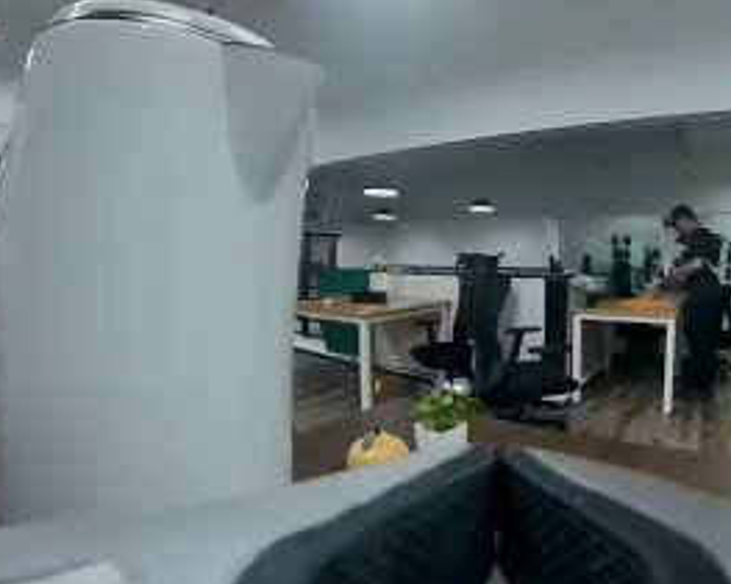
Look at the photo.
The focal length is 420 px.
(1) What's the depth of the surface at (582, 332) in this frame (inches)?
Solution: Approximately 120.8 inches.
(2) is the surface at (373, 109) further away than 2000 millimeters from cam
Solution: yes
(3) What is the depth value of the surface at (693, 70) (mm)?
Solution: Somewhere near 1987 millimeters.
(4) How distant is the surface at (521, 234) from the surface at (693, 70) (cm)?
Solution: It comes to 336.8 centimeters.
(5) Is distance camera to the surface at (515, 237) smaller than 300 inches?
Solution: yes
